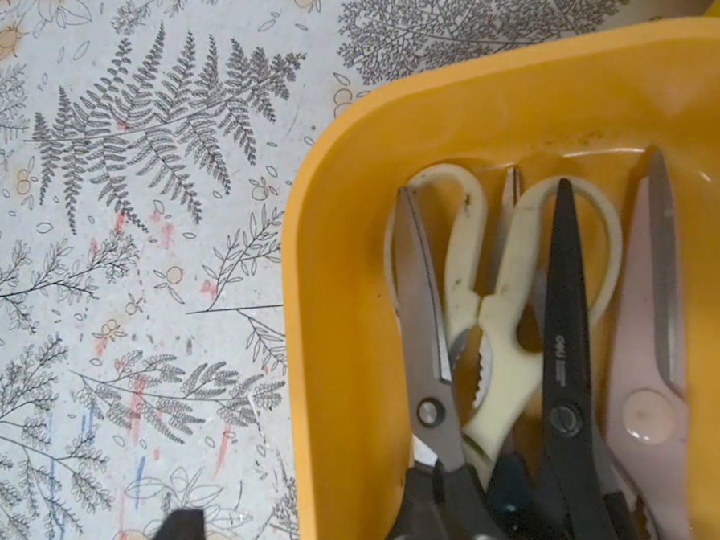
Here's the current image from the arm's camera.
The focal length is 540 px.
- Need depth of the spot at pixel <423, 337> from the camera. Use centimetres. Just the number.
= 19.8
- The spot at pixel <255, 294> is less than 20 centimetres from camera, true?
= No.
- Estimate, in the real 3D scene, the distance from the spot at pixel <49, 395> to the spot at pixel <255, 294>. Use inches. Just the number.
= 4.7
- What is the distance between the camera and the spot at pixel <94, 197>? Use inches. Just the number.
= 10.4
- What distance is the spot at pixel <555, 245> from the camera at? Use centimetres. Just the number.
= 19.0
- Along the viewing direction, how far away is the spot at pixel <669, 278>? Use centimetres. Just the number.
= 20.1
